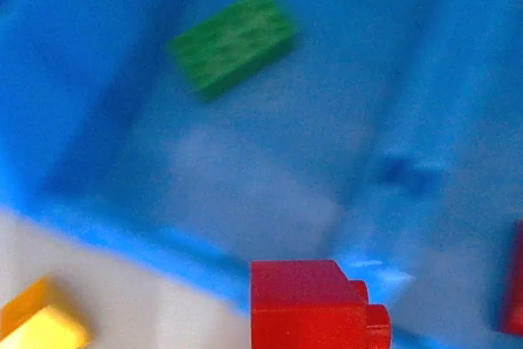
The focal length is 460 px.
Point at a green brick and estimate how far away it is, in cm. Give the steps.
Location: (232, 45)
Endpoints: (186, 73), (284, 13)
Size in the image = √((284 − 186)² + (73 − 13)²) = 115 px
Actual size ≈ 6.2 cm
Depth = focal length × actual size / size in the image = 460 × 6.2 / 115 = 24.8 cm
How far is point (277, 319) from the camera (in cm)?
7.0
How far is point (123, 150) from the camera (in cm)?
25.3
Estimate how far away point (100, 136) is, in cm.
22.8
